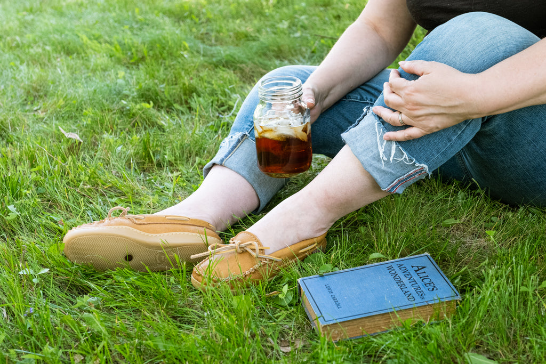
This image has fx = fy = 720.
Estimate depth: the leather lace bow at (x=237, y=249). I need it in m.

0.974 meters.

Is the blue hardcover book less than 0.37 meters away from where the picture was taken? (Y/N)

N.

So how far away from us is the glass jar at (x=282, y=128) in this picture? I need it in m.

0.941 meters.

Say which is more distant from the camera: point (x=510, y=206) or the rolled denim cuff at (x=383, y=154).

Point (x=510, y=206).

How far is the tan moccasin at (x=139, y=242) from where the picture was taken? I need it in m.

0.996 meters.

